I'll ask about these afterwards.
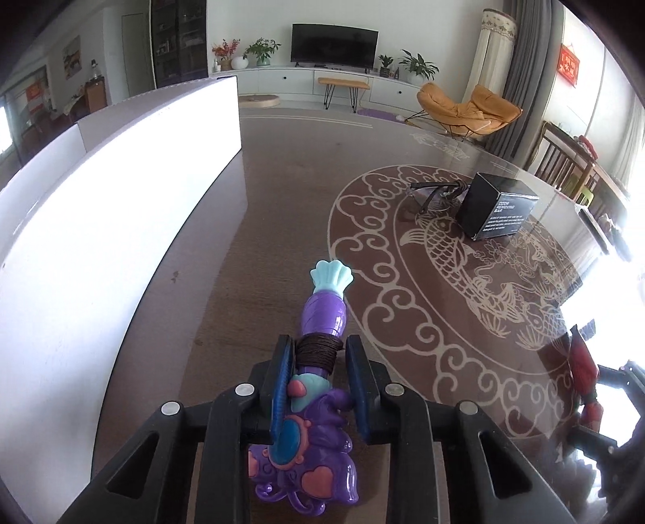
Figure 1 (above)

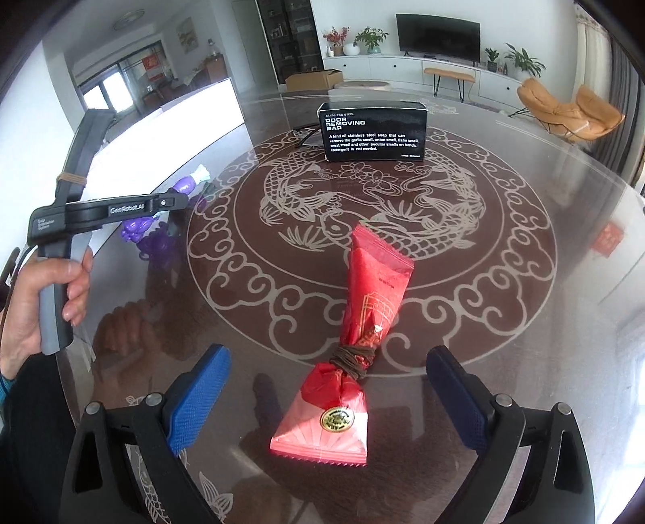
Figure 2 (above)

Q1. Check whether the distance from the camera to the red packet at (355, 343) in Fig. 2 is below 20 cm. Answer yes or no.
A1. yes

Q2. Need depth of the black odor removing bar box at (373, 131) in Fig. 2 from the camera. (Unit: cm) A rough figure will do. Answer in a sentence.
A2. Its depth is about 21 cm.

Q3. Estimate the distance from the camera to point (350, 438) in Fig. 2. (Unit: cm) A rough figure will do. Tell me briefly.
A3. Somewhere near 10 cm.

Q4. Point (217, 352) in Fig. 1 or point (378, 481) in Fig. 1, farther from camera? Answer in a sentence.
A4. Point (217, 352) in Fig. 1, it's more distant.

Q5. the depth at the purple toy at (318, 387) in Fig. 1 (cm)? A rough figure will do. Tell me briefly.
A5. Depth: 9 cm.

